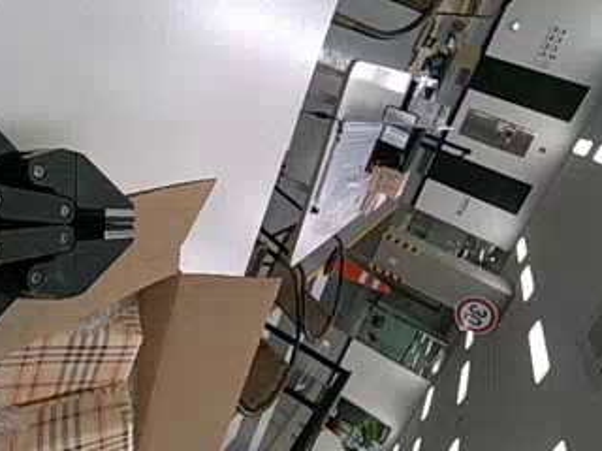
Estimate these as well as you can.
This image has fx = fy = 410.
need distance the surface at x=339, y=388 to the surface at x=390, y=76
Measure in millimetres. approximately 1554 mm
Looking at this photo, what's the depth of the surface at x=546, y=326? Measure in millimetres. approximately 5226 mm
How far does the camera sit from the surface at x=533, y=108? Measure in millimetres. approximately 9003 mm
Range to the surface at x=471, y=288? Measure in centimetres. approximately 790.9 cm
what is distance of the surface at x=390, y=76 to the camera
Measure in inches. approximately 48.3 in
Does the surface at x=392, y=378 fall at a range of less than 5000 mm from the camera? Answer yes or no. no
